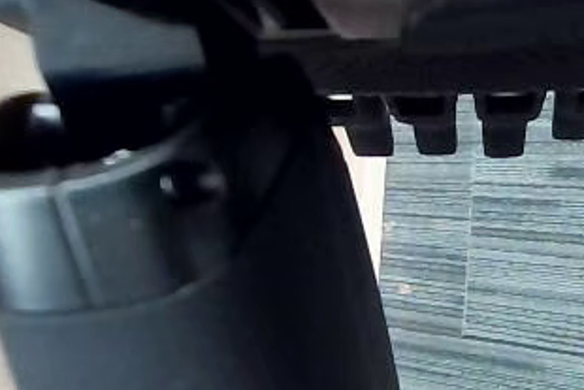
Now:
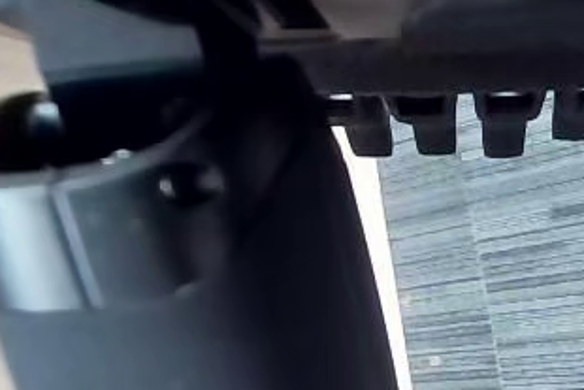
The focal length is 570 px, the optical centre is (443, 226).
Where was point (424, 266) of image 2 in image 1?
[415, 195]
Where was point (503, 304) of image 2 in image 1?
[484, 249]
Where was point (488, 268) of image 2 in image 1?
[478, 211]
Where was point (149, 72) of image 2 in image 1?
on the gripper
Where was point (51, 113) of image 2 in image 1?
on the gripper
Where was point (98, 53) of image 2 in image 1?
on the gripper
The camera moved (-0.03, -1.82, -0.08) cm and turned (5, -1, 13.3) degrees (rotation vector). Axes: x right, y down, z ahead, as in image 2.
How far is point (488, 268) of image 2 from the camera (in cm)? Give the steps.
Match in image 1: (478, 211)
Lens distortion: small
With the camera's turn undone = (478, 211) rotated by (-5, 1, -13.3) degrees = (489, 252)
Parallax in y = 252 - 268 = -16 px
Pixels from centre = 252 - 226 = 26 px
Depth = (focal length × move down - pixels from centre × move ahead) / parallax = (570 × (-1.82) - 26 × (-0.08)) / (-16) = (-1037.4 - (-2.08)) / (-16) = -1035.32 / (-16) = 64.7 cm
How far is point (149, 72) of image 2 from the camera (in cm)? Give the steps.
Match in image 1: it moves with the camera, so can't triangulate
Depth ≈ 5.2 cm
